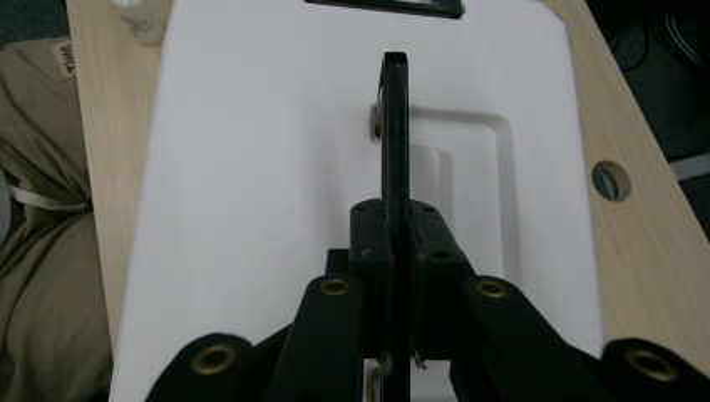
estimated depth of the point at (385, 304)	7.7 centimetres
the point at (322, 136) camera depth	14.6 centimetres
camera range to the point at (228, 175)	13.2 centimetres
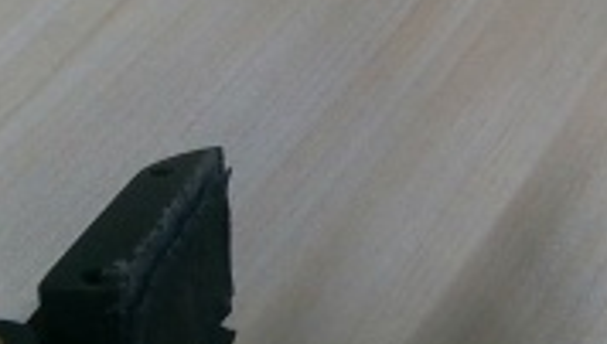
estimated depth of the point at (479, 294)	13.0 centimetres
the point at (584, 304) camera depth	12.9 centimetres
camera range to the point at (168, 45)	14.9 centimetres
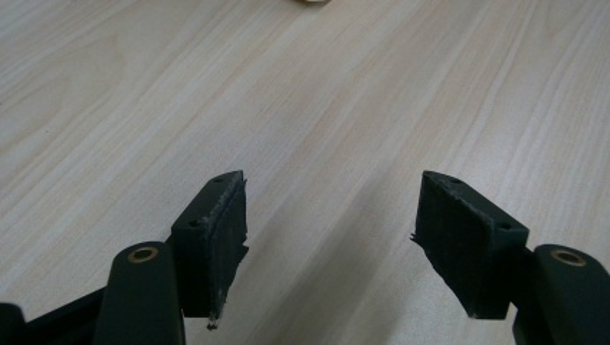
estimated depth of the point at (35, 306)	11.2 centimetres
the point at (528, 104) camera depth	15.8 centimetres
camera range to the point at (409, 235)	13.0 centimetres
